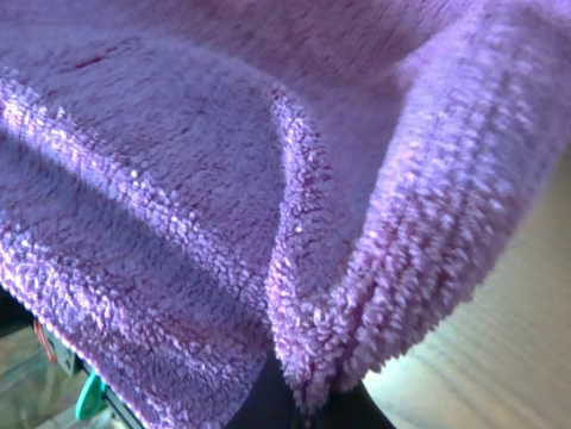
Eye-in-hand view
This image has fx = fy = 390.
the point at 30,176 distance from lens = 4.7 inches
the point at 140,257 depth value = 4.4 inches
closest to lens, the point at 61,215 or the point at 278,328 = the point at 278,328
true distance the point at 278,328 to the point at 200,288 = 1.5 inches
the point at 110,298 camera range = 4.1 inches
